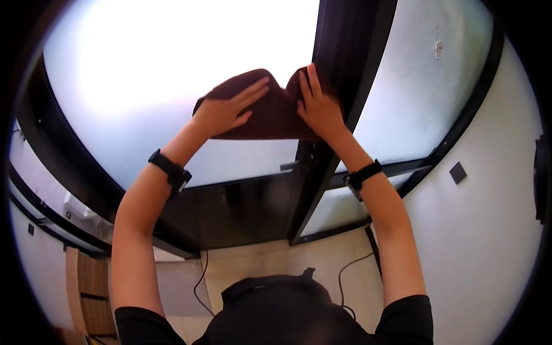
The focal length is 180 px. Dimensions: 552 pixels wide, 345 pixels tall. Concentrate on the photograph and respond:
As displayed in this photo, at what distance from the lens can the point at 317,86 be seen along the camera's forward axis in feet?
0.954

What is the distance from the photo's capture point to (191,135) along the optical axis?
0.273 m

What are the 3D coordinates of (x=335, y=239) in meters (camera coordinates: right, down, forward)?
(0.477, 0.508, 1.385)

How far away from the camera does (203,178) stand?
514 mm

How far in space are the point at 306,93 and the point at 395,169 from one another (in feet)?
1.956

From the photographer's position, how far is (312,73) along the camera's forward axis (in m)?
0.274

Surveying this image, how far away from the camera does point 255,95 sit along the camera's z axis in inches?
12.08

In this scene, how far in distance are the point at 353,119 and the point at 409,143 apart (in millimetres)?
530

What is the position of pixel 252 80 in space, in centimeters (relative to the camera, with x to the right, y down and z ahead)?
(-4.7, -18.0, 28.0)

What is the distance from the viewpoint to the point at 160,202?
235mm

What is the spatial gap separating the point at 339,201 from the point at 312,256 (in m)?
0.512

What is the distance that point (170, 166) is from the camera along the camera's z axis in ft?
0.790

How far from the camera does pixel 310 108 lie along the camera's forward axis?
326 mm

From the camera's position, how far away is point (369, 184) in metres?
0.289

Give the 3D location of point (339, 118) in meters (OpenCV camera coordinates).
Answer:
(0.119, -0.122, 0.320)
